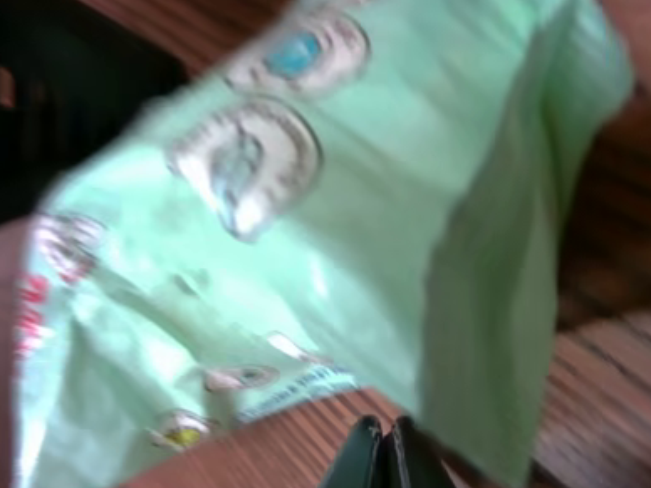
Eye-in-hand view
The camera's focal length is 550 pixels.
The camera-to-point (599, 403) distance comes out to 7.6 cm.
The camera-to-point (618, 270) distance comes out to 7.4 cm.
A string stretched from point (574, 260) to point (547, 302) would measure 1.1 cm.
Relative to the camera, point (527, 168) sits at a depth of 6.7 cm.
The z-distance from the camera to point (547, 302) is 7.3 cm.
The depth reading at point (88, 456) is 9.5 cm.
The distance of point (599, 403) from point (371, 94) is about 5.6 cm.
